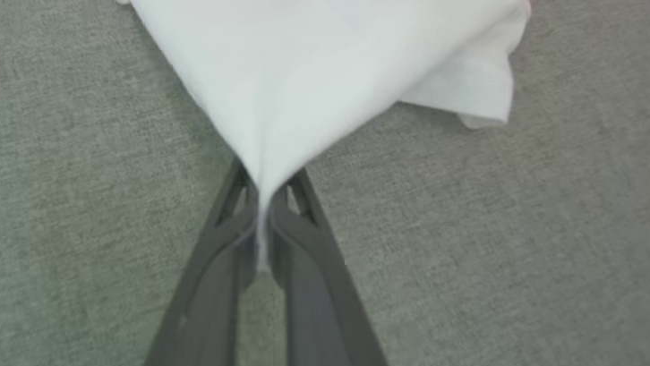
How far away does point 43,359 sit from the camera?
10.2 cm

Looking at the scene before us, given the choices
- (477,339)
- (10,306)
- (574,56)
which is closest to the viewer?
(10,306)

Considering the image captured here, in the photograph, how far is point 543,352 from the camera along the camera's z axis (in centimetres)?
13.5

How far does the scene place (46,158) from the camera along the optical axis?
0.370 ft

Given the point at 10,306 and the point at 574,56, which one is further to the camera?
the point at 574,56

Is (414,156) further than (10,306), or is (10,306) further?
(414,156)

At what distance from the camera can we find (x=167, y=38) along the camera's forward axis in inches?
4.64

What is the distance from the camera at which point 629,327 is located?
14.4 centimetres

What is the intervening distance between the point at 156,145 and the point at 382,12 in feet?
0.241

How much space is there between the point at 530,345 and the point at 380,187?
57mm

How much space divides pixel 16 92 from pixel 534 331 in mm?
161

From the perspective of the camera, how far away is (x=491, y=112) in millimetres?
137

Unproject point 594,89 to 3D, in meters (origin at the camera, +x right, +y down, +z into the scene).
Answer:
(0.094, -0.033, 0.167)

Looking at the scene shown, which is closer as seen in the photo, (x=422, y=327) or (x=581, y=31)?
(x=422, y=327)

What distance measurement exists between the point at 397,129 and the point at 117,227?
8.6 cm

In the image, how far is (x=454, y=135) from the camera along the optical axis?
146 mm

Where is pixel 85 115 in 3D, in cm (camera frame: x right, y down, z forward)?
(-6.9, -1.9, 11.9)

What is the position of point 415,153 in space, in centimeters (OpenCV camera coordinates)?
(2.7, -0.9, 14.1)

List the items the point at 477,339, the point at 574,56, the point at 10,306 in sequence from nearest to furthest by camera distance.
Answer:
the point at 10,306, the point at 477,339, the point at 574,56

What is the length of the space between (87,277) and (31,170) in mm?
34

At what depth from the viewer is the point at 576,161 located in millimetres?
155

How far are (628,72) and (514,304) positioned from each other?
0.336ft

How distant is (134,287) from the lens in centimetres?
11.0
